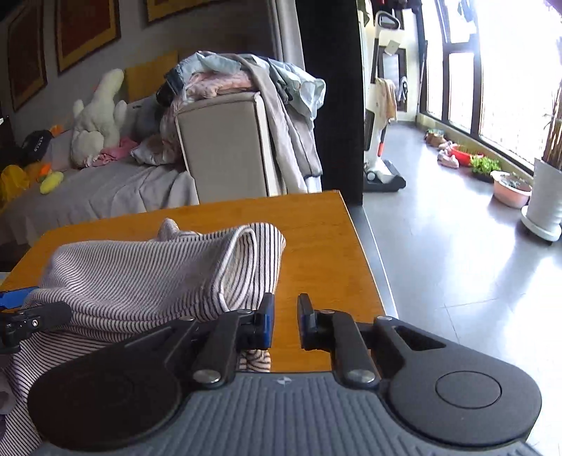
Prompt: Let me know the depth of the spot at pixel (x=316, y=134). Report lengths in cm. A rough figure will do. Just the number.
Response: 110

Prompt: Let me know the depth of the spot at pixel (x=121, y=79). Report lengths in cm. A rough figure will do. Just the number.
Response: 113

Prompt: Let me know the depth of the spot at pixel (x=157, y=200). Report lengths in cm. A rough figure will do. Just the number.
Response: 76

Prompt: Let me know the depth of the spot at pixel (x=348, y=37). Report lengths in cm. A rough figure will do. Just the number.
Response: 86

Prompt: Let me know the depth of the spot at pixel (x=333, y=179). Report lengths in cm. A rough figure will do. Just the number.
Response: 124

Prompt: Let me know the depth of the spot at pixel (x=201, y=28). Report lengths in cm. A rough figure will do. Just the number.
Response: 109

Prompt: For the log: distance between the spot at pixel (x=333, y=179) and the spot at pixel (x=316, y=134) in cm? A rough figure will do. Just the number.
Response: 25

